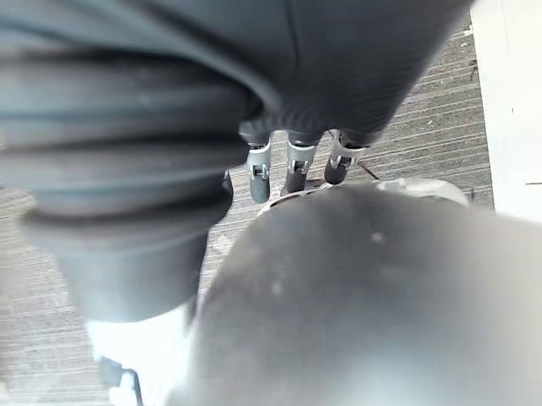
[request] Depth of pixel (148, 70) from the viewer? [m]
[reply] Approximately 0.047 m
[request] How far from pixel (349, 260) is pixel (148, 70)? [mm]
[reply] Approximately 90 mm
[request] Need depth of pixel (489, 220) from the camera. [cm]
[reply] Approximately 10.7 cm
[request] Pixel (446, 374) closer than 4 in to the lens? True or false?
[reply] True
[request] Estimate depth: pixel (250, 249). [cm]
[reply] Approximately 12.2 cm
